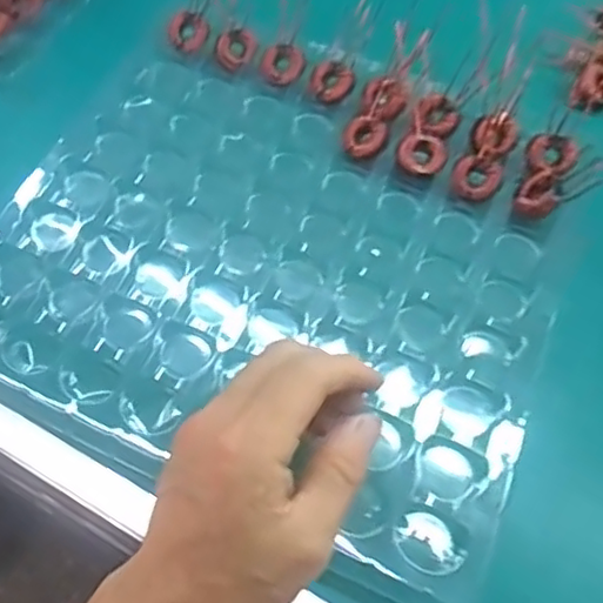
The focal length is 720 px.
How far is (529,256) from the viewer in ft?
1.376

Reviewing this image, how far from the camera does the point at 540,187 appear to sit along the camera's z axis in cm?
42.2

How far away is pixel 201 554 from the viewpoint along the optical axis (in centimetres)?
26.1

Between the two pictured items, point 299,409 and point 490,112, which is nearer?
point 299,409

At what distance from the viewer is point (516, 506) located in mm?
460

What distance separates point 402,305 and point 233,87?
0.597ft

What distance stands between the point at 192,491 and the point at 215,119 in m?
0.257

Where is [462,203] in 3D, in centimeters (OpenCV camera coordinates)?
(9.0, -5.6, 42.4)

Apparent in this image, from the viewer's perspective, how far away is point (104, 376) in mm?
355

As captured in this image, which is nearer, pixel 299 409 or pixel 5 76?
pixel 299 409

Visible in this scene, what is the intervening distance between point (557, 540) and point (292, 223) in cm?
23.9

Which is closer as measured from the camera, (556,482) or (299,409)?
(299,409)

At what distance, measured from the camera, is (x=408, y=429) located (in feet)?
1.137

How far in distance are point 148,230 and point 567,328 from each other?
0.265 meters

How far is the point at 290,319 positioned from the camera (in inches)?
14.89

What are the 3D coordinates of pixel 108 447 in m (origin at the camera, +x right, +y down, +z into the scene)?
(-0.095, 0.071, 0.346)

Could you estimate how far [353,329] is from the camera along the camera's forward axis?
15.06 inches

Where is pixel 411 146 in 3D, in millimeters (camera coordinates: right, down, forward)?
(63, -91, 428)

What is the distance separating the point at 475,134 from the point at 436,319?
4.88 inches

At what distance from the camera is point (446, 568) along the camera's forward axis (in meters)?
0.324

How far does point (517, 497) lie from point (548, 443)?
0.037 meters
